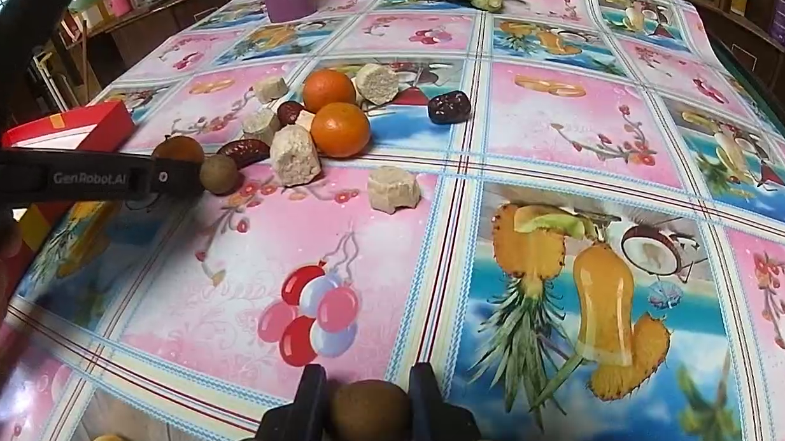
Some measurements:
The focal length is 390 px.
> Which direction should a lid resting on the kiwi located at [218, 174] be shifted in the image to cover the mandarin located at [339, 130] instead, right or left?
right
> Going by the picture, should the kiwi be shifted left or right to make it less off-centre?
right
